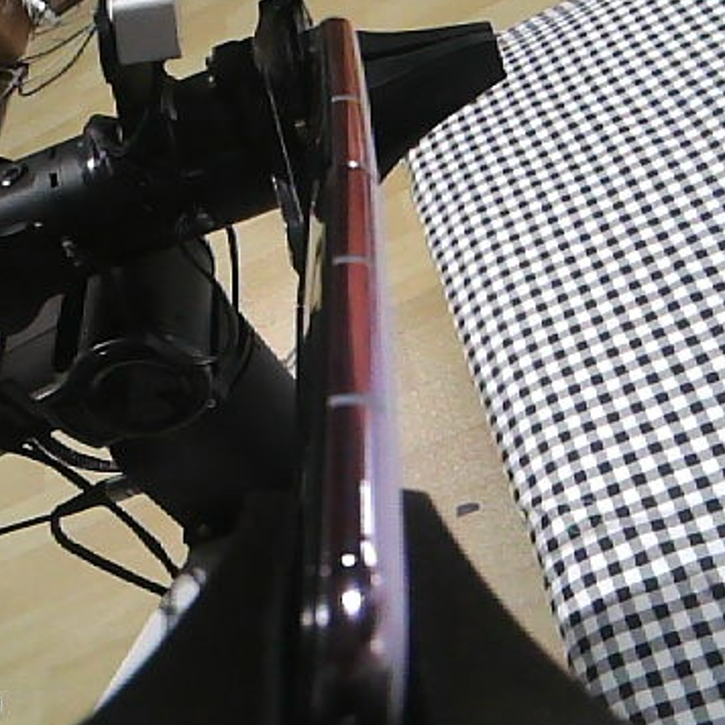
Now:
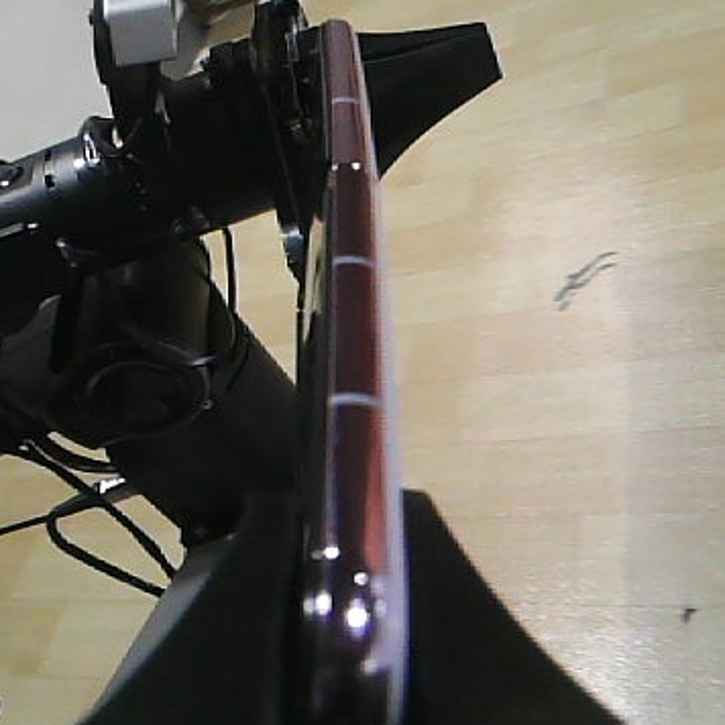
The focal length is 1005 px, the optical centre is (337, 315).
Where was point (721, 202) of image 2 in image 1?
[391, 271]
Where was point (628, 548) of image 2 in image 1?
hidden
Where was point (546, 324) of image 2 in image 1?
hidden
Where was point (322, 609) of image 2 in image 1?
moved
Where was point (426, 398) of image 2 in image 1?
hidden
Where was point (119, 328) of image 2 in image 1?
moved
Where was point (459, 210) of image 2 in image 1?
hidden
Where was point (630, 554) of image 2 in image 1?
hidden
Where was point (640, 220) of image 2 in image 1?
hidden
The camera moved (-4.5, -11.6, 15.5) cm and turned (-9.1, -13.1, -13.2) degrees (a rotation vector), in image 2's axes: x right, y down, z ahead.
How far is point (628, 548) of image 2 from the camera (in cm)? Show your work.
In image 1: hidden, so can't triangulate
Depth by eye ~ 127.8 cm
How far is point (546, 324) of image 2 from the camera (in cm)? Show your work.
In image 1: hidden, so can't triangulate
Depth by eye ~ 159.3 cm
